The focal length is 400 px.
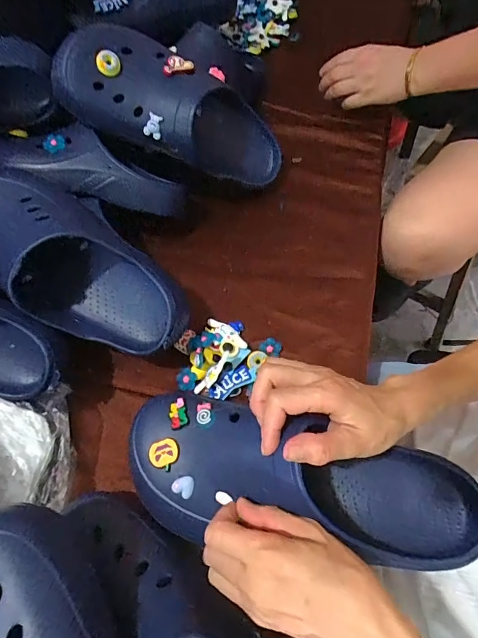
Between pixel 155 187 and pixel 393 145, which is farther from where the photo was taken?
pixel 393 145

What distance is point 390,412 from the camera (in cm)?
31.8

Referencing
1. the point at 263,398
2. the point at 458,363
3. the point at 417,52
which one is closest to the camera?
the point at 263,398

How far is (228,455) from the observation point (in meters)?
0.342

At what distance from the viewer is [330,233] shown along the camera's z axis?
541 millimetres

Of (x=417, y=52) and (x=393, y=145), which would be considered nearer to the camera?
(x=417, y=52)

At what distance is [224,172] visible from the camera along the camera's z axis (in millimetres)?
532

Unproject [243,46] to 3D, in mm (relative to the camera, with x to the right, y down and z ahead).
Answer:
(9, -521, 770)

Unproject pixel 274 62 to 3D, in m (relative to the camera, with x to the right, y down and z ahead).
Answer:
(0.064, -0.467, 0.736)

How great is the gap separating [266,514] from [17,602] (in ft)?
0.527

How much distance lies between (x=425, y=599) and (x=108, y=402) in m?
0.389

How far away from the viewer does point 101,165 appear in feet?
1.580

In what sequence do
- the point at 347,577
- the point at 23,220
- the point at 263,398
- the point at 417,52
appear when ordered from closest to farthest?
the point at 347,577
the point at 263,398
the point at 23,220
the point at 417,52

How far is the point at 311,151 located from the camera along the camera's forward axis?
61.9 centimetres

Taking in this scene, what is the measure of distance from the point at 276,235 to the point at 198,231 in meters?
0.107

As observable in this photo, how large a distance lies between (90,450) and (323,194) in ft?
1.458

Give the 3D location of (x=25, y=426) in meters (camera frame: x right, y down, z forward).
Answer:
(-0.204, 0.103, 0.385)

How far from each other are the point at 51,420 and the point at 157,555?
16.8cm

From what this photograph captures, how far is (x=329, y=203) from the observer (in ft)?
1.850

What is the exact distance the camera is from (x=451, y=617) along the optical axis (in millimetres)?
386

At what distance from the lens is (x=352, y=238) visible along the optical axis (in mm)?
545

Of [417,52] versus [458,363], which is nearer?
[458,363]

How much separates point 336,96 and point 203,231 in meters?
0.304
